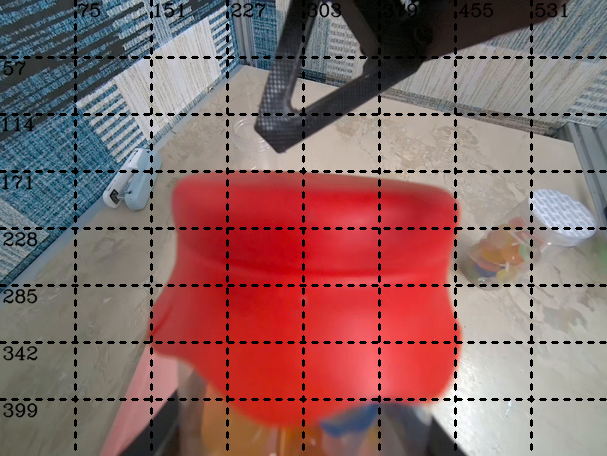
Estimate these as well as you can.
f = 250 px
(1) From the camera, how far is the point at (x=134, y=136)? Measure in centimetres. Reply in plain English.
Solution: It's 43.8 centimeters away.
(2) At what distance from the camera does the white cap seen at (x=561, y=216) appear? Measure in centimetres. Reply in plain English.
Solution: 23.9 centimeters, roughly.
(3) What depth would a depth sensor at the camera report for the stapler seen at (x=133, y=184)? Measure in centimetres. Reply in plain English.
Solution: 36.4 centimeters, roughly.
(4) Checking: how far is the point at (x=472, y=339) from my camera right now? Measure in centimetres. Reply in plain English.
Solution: About 29.3 centimeters from the camera.
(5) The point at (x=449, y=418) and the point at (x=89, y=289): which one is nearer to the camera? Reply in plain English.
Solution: The point at (x=449, y=418) is closest.
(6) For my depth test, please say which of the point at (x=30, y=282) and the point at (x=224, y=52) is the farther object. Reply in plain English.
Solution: My answer is the point at (x=224, y=52).
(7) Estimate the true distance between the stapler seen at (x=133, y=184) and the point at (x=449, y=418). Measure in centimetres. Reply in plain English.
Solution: Around 46.6 centimeters.
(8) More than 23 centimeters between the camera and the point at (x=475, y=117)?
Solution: yes
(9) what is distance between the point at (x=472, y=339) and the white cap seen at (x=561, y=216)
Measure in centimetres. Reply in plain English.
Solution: About 14.5 centimeters apart.
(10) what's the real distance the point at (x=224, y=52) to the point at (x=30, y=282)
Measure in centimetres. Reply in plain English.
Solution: I'd say 54.7 centimeters.
